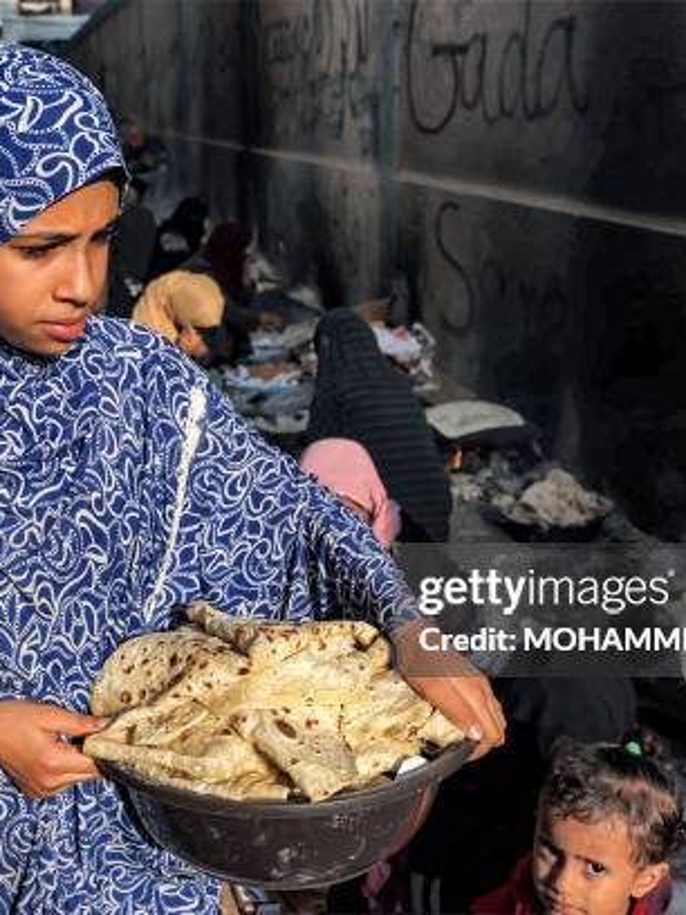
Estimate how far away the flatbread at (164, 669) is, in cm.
157.5
